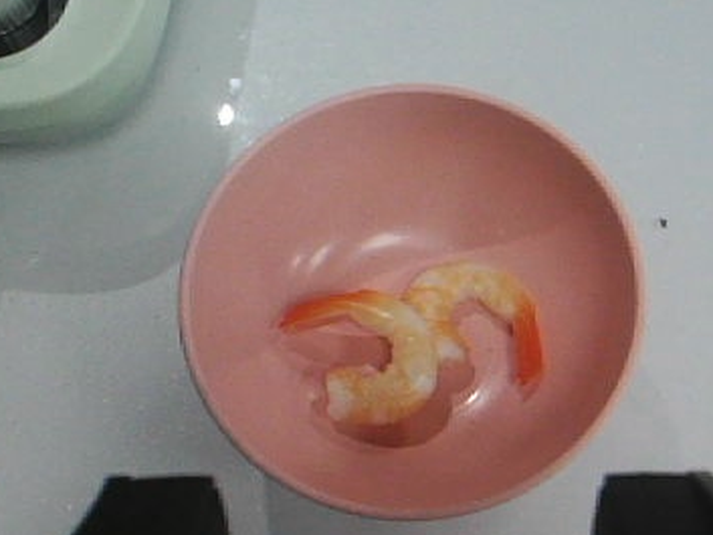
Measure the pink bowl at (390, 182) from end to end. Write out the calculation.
Physical size: about 13.5 cm
Endpoints: (180, 302), (641, 302)
Size in pixels = 641 - 180 = 461 px
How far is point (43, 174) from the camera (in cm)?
37.6
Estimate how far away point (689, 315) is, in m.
0.346
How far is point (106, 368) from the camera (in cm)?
34.7
